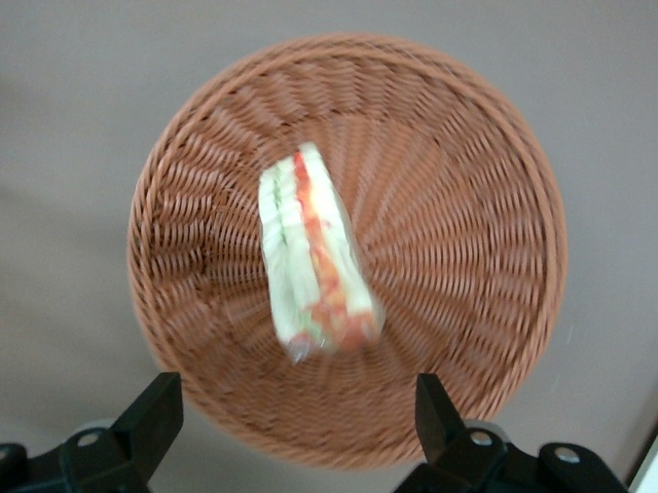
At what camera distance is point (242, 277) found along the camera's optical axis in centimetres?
30.6

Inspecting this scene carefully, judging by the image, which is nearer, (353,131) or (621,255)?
(353,131)

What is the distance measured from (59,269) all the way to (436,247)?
0.994ft

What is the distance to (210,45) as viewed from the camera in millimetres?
299

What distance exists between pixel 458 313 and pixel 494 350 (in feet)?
0.125

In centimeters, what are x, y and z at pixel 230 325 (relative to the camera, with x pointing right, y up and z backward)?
(-7.9, -5.7, -31.2)

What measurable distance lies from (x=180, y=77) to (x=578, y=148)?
0.309m

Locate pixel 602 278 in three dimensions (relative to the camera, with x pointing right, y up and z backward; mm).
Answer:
(217, -22, -317)

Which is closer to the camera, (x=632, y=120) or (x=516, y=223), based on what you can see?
(x=516, y=223)

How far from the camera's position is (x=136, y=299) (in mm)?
270

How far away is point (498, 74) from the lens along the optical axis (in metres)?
0.298

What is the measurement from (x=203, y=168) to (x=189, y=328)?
11.6cm

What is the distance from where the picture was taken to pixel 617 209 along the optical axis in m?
0.310

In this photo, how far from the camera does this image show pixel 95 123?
1.010ft

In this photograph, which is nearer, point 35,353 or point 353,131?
point 353,131

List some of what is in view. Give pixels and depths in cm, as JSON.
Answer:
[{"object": "sandwich", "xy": [314, 257], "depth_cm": 20.8}, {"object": "basket", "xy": [463, 205], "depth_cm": 29.7}]

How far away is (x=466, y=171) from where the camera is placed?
0.290 metres

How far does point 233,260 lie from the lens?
306 mm
